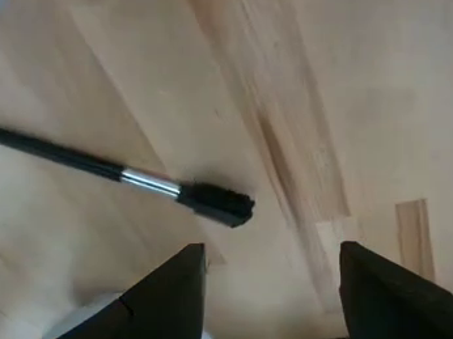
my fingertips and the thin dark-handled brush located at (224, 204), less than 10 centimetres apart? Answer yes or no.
yes
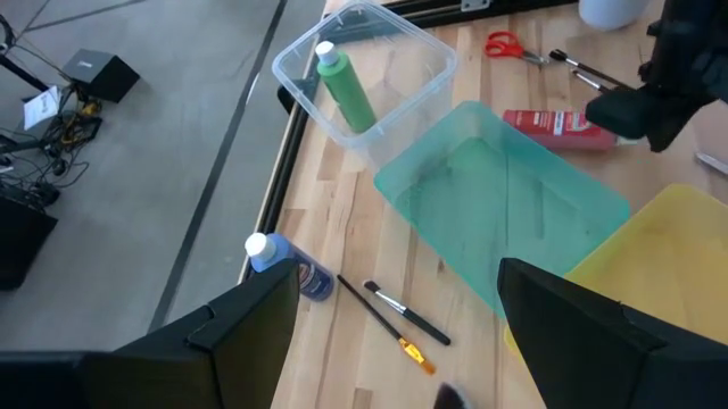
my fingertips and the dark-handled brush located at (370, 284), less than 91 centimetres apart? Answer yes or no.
yes
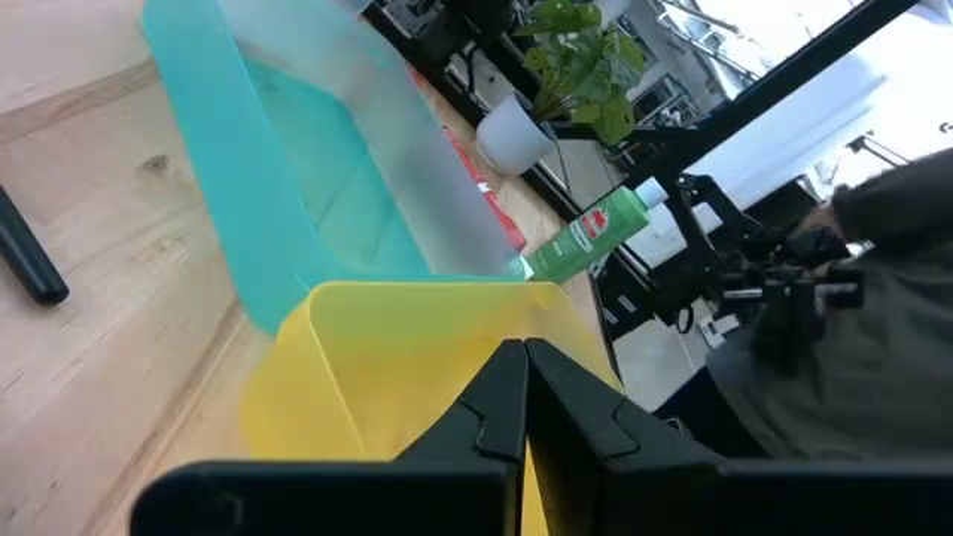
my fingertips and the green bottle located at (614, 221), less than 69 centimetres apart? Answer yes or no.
yes
